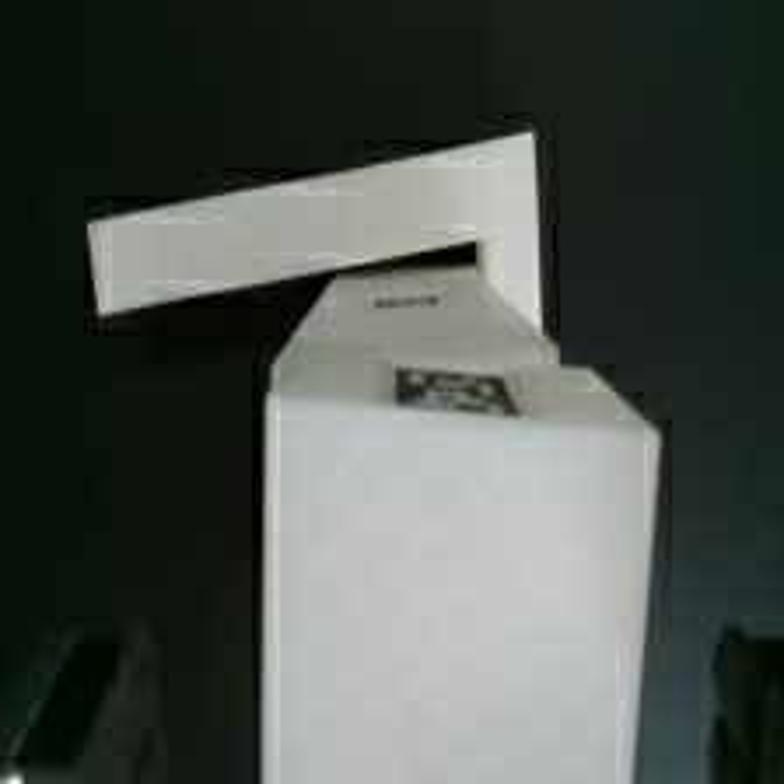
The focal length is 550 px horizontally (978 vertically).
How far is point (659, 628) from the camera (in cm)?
25.9
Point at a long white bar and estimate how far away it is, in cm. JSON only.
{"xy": [316, 229], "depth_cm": 21.2}
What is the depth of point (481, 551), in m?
0.084
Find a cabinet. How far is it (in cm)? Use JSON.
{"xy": [463, 561], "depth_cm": 8.5}
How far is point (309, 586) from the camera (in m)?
0.085
